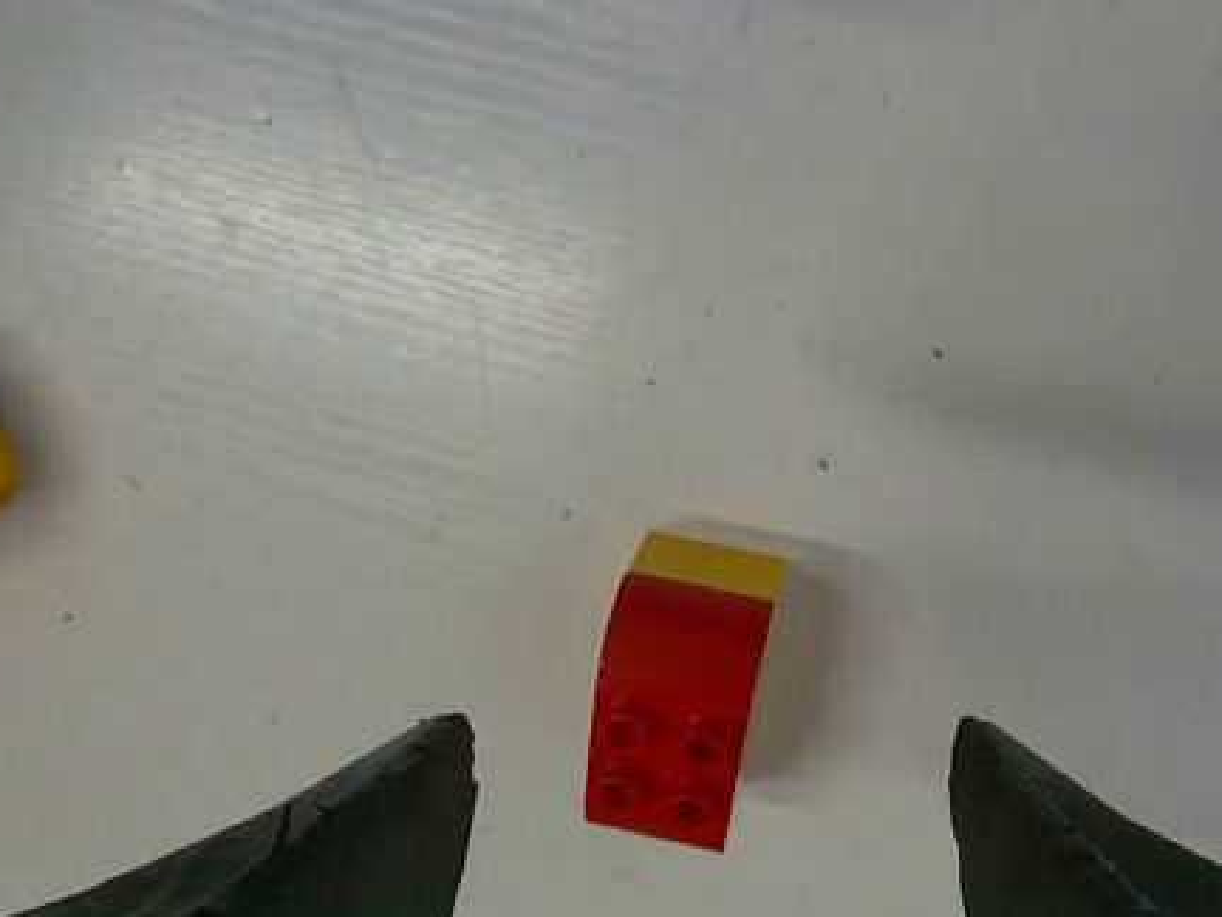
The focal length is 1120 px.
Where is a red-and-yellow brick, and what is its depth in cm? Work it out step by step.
Pixel: (683, 711)
Opposite edges: (642, 836), (710, 541)
Apparent size = sqrt((710 - 642)^2 + (836 - 541)^2) = 303 px
Real size: about 6.5 cm
Depth = focal length * real size / apparent size = 1120 * 6.5 / 303 = 24.0 cm
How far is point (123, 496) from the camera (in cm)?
26.4
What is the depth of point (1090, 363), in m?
0.21
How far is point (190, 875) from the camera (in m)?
0.09
